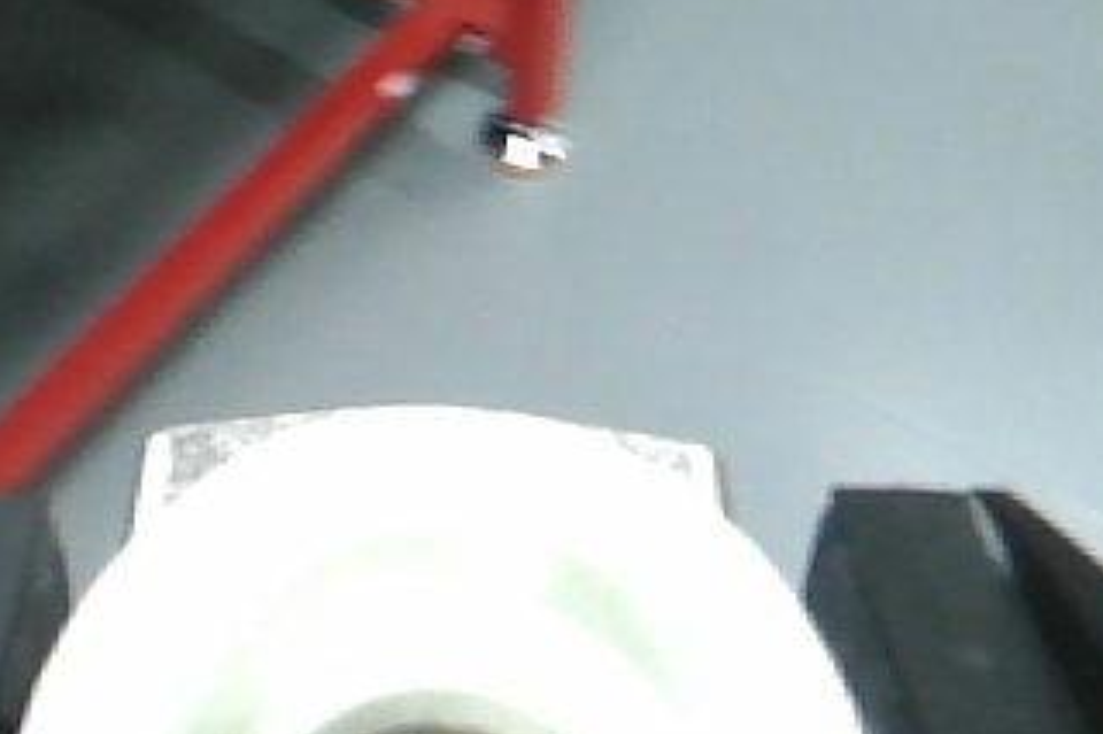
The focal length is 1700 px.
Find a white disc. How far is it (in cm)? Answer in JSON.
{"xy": [498, 577], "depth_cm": 11.1}
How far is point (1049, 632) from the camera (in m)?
0.105
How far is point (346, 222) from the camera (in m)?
1.450
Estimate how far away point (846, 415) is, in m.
1.317
